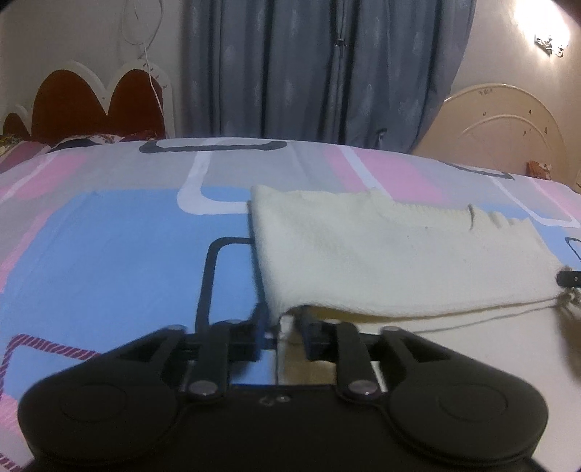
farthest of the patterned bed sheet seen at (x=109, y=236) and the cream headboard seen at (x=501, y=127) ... The cream headboard
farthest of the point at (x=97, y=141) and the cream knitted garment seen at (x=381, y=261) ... The point at (x=97, y=141)
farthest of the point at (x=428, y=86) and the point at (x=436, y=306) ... The point at (x=428, y=86)
